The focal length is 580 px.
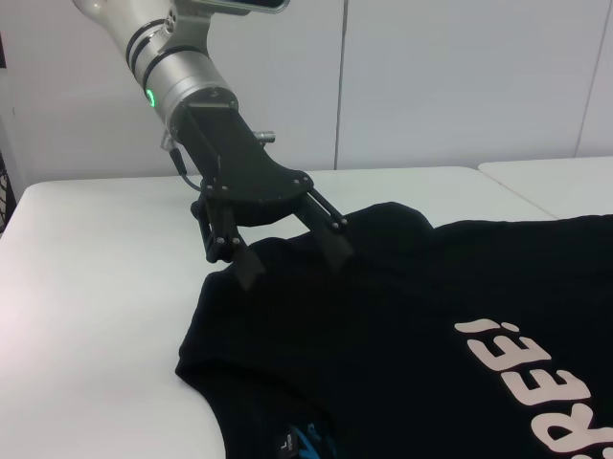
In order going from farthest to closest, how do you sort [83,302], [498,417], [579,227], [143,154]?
[143,154] → [579,227] → [83,302] → [498,417]

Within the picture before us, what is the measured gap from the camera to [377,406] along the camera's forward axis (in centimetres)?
35.8

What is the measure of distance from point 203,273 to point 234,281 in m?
0.05

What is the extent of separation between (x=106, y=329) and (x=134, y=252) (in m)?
0.13

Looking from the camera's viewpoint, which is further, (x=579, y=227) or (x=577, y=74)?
(x=577, y=74)

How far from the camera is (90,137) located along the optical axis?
715 millimetres

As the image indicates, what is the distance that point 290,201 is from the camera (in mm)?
383

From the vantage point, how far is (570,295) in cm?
49.8

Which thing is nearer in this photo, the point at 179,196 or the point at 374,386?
the point at 374,386

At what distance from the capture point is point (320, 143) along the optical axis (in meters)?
0.79

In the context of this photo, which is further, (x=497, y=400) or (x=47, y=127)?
(x=47, y=127)

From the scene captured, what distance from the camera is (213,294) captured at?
465mm

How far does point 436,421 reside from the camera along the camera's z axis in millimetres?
350

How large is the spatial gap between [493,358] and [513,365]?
0.046 feet

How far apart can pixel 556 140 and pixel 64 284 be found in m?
0.72

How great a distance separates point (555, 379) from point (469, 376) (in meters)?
0.06

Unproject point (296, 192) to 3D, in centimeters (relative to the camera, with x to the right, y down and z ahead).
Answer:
(-1.0, -2.6, 38.7)

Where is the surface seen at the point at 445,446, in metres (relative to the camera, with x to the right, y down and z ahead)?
(0.076, 0.122, 0.332)

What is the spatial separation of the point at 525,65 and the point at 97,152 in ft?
1.92

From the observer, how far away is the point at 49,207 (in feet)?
2.10

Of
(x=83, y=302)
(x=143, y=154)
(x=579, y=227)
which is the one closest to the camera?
(x=83, y=302)

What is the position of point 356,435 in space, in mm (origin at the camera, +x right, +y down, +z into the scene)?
(26, 118, 336)

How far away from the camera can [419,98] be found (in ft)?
2.62
